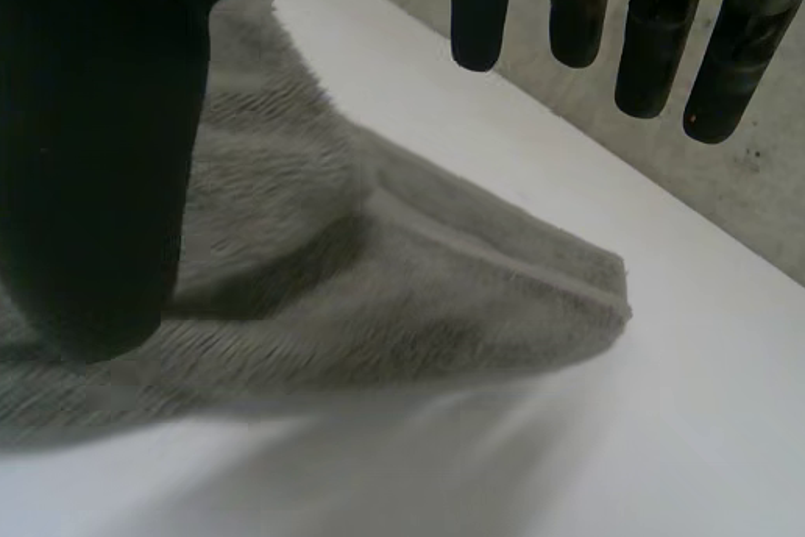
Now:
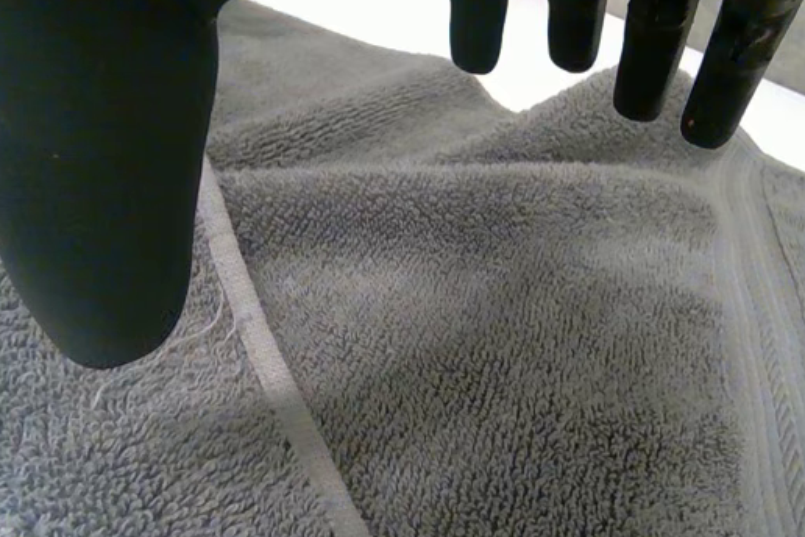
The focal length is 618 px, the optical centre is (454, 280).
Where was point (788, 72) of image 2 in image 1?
[612, 136]
